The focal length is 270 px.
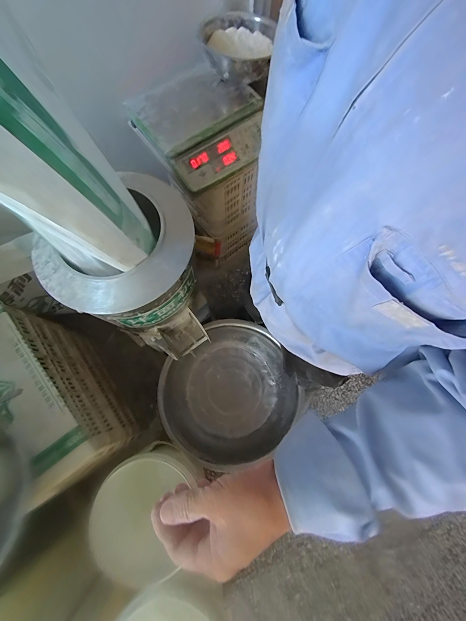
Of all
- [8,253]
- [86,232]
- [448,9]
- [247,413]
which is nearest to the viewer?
[448,9]

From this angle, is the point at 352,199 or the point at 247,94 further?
the point at 247,94

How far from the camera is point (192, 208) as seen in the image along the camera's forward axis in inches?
41.89

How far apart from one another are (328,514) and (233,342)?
102.9 centimetres

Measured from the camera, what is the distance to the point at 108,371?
1134 millimetres

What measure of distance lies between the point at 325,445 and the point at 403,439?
0.198ft

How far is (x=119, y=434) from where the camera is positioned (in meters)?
0.864

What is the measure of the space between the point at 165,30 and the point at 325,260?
928mm

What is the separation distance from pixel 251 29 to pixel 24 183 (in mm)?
915

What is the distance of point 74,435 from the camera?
63.0cm

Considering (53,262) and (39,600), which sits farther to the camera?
(39,600)

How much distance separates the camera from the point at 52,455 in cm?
59.4

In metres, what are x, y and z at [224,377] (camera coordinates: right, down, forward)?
(-0.039, 0.320, 1.301)

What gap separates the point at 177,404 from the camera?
1.097 m

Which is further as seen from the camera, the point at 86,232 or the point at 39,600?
the point at 39,600

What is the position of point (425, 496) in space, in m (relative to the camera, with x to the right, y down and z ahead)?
(0.147, 0.142, 0.208)

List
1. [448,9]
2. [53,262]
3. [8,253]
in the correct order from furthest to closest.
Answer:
[8,253] → [53,262] → [448,9]

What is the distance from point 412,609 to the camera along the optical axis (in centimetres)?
97.8

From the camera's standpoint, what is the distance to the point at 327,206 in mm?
188

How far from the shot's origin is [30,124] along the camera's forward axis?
0.210 m

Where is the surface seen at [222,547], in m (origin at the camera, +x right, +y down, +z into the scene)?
(-0.008, 0.186, 0.214)

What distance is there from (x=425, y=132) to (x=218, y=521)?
0.916 ft

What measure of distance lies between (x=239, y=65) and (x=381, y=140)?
785 mm
